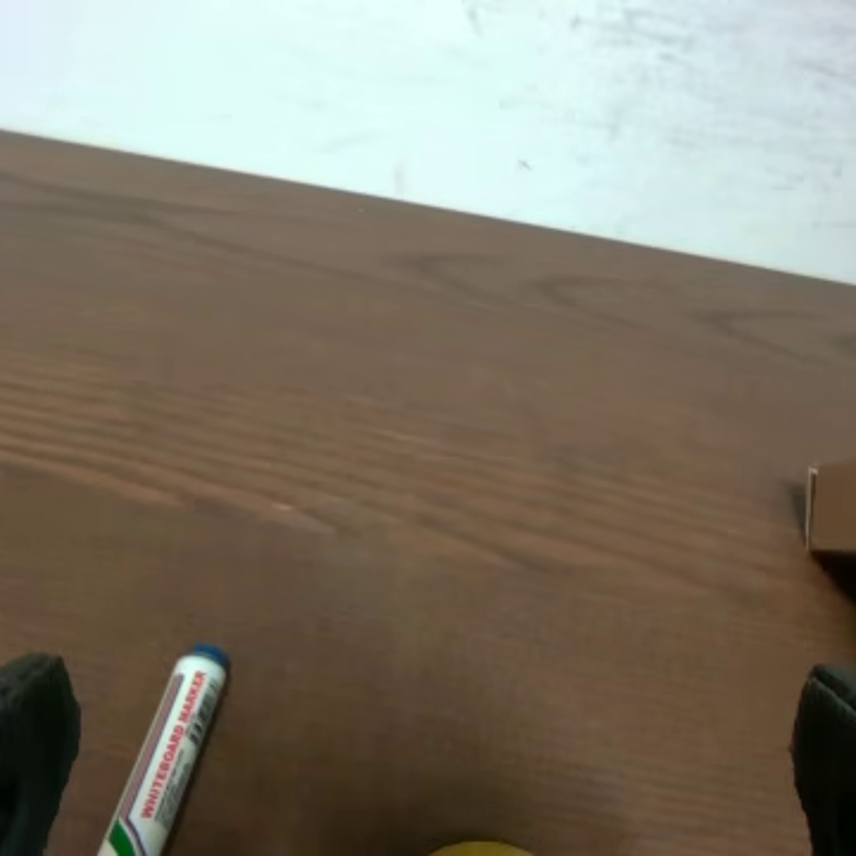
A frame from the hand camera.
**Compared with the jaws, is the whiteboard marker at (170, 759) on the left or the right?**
left

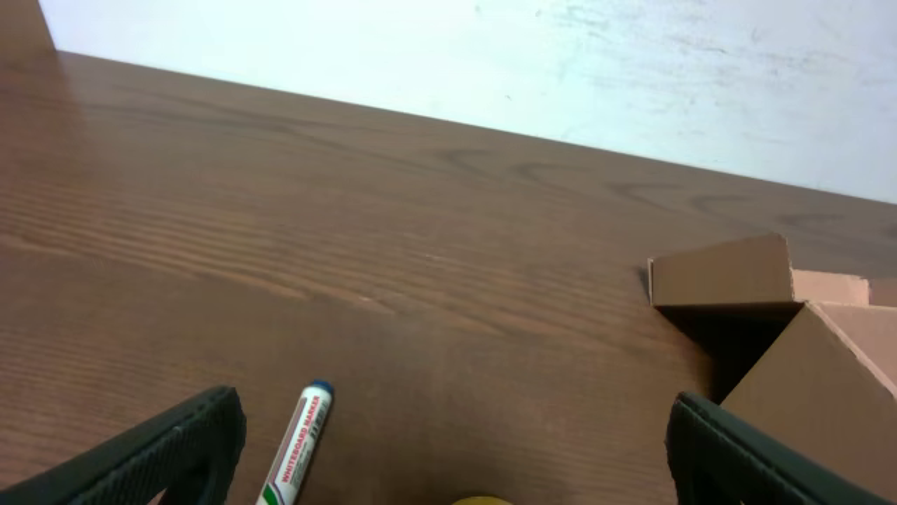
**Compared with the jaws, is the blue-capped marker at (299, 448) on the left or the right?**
left

